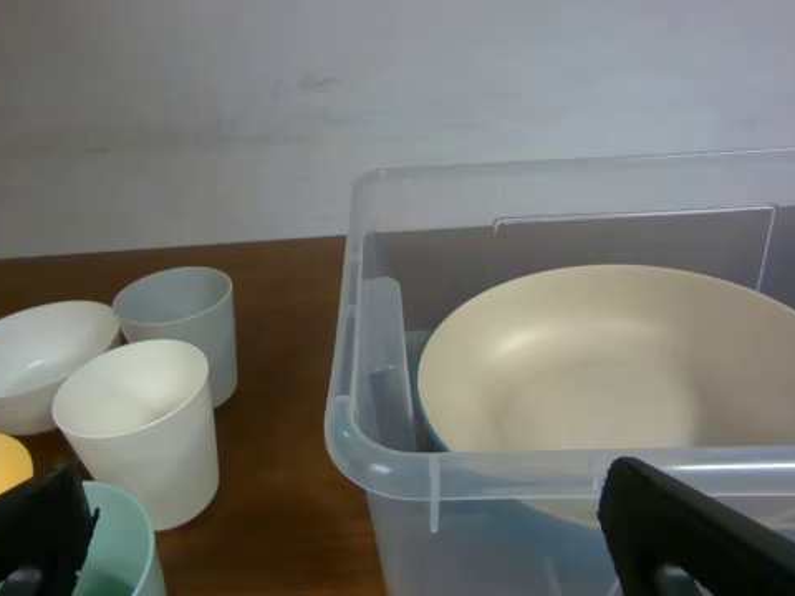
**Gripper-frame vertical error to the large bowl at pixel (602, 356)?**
down 11.2 cm

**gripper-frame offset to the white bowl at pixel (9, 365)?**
left 26.2 cm, then down 15.3 cm, then forward 27.3 cm

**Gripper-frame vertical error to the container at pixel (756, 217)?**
down 3.8 cm

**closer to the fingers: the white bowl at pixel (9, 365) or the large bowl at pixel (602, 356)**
large bowl

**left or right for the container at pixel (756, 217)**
right

